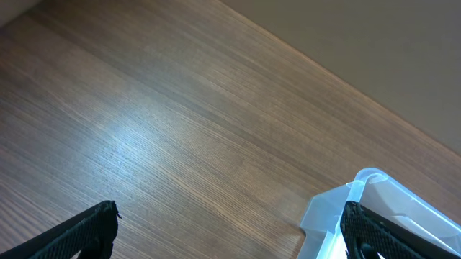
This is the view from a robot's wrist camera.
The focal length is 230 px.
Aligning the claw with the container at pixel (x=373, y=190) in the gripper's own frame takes 18.8 centimetres to the right and 13.5 centimetres down.
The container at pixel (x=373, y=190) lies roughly 28.8 centimetres from the fingertips.
